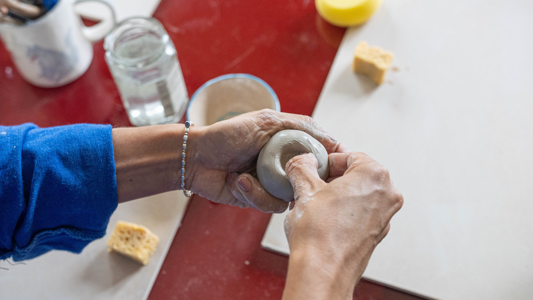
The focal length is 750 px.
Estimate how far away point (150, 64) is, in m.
0.746
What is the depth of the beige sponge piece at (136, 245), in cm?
70.6
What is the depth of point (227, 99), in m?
0.752
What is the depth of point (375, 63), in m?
0.796
